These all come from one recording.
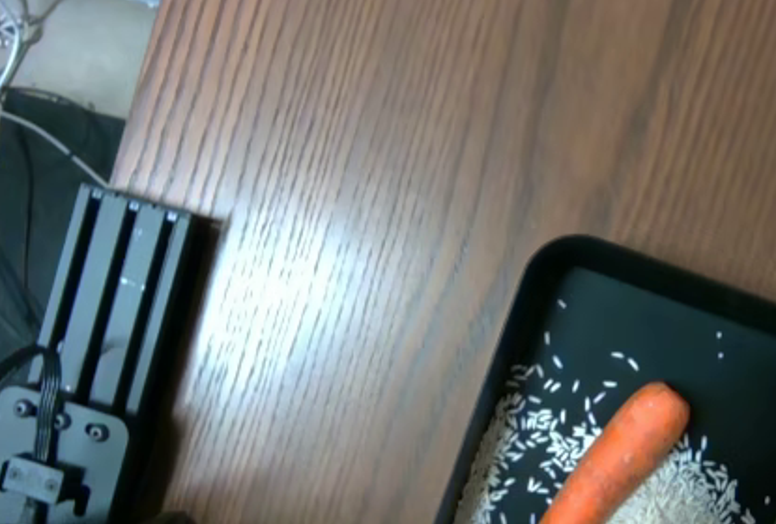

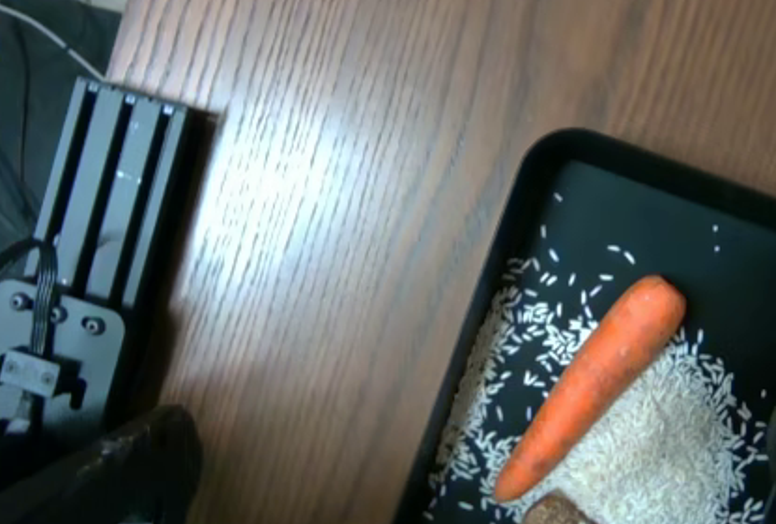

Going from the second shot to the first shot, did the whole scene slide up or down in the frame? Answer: down
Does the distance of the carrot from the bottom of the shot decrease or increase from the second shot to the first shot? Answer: decrease
